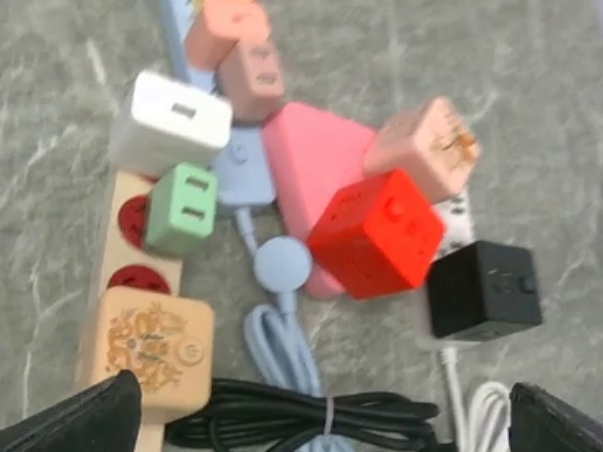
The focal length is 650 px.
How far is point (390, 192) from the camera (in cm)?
40.7
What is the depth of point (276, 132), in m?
0.44
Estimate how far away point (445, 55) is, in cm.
61.8
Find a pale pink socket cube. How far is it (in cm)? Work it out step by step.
Location: (425, 141)
Edge pixels: (385, 125), (471, 170)
Span in pixels = √((471 - 385)² + (170 - 125)²) = 97 px
Real span ≈ 7.1 cm
Distance = focal length · real span / span in pixels = 650 · 7.1 / 97 = 47.6 cm
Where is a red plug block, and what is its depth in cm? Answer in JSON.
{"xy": [377, 235], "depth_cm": 39.5}
